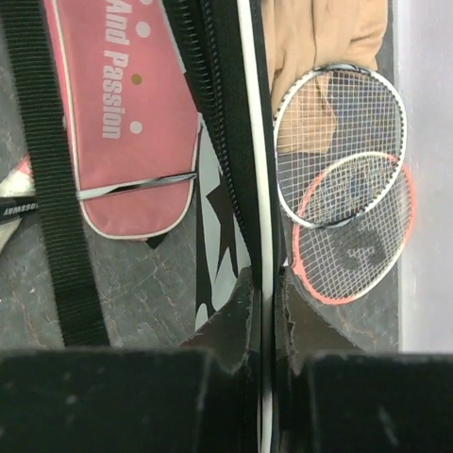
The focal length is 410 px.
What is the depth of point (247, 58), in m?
0.097
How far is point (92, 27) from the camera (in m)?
0.304
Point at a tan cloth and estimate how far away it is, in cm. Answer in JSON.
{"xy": [322, 32], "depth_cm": 42.8}
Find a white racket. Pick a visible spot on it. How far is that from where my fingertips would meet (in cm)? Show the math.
Where the fingertips would meet: at (270, 274), depth ≈ 15.0 cm
White racket: at (342, 117), depth ≈ 49.5 cm
Ahead = object depth − fingertip depth = 49.5 − 15.0 = 34.5 cm
Right of the fingertips ≈ 8.4 cm
Down from the fingertips ≈ -15.1 cm
Straight-line distance = √(ahead² + right² + down²) = √(34.5² + 8.4² + (-15.1)²) = 38.6 cm
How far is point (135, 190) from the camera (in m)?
0.350
